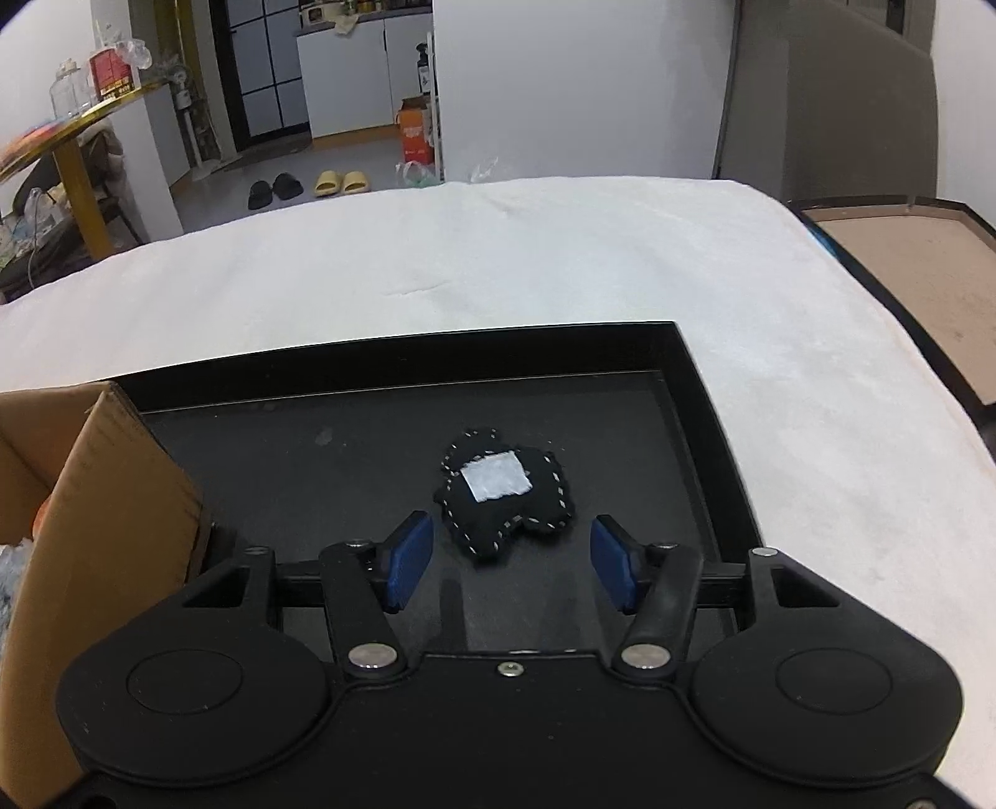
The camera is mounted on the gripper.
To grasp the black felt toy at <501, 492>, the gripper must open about 5 cm.
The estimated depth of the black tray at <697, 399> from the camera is 21 cm.
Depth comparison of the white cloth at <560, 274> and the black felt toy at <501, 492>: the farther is the white cloth.
